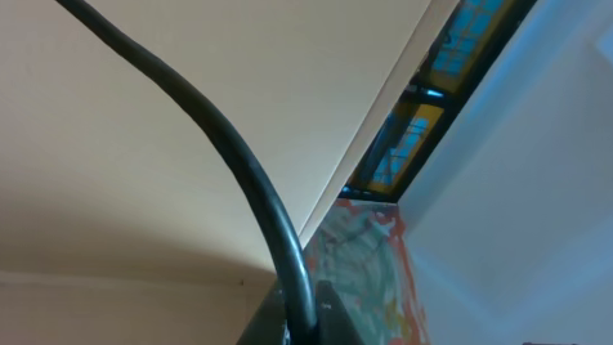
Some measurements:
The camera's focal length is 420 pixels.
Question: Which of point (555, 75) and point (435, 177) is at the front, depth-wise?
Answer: point (555, 75)

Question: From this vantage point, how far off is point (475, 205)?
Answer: about 273 centimetres

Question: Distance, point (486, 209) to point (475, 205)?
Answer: about 10 centimetres

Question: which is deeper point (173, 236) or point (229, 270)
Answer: point (229, 270)

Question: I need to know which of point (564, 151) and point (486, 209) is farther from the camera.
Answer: point (486, 209)

